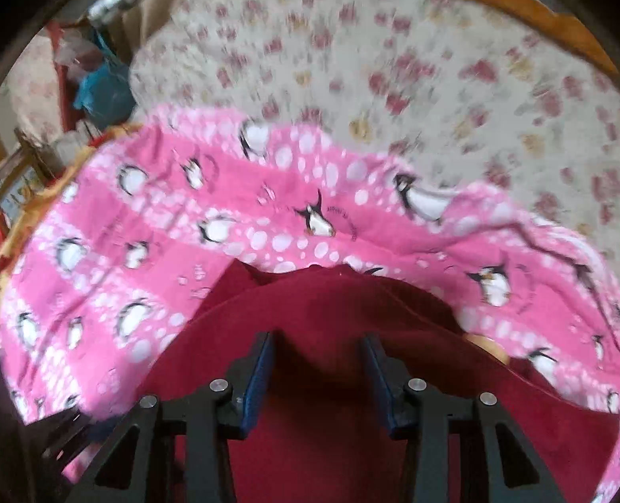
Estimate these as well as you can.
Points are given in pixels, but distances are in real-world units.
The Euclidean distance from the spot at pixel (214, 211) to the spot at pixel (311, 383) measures 24.0 centimeters.
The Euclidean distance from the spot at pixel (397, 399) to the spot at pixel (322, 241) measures 18.3 centimeters.
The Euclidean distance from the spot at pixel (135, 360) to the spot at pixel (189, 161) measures 25.6 centimeters.
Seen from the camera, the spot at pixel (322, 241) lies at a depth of 23.8 centimeters.
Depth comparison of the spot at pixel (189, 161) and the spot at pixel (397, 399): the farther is the spot at pixel (189, 161).
